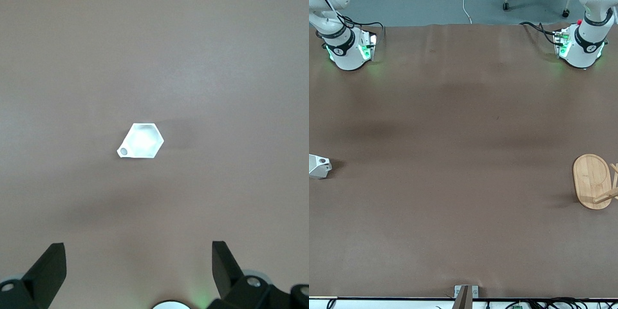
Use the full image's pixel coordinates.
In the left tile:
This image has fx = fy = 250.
(1) At what distance from the camera does the cup @ 141,142 appear? Round it. Tell me briefly.
Solution: Depth: 65 centimeters.
(2) The point at 198,165 is less than 50 centimeters from camera, true? Reply YES or NO.
Solution: NO
(3) Can you estimate how far the cup @ 141,142 is from the point at 216,102? Round it. Tell me briefly.
Solution: Looks like 21 centimeters.
(4) Guess how far the point at 216,102 is from the lens. Round it. Tell me briefly.
Solution: Looks like 63 centimeters.
